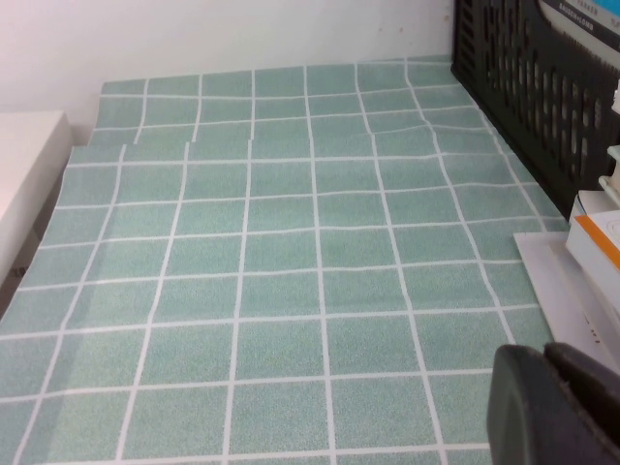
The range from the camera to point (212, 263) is 36.9 cm.
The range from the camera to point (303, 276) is 35.7 cm.
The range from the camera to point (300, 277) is 35.7 cm.
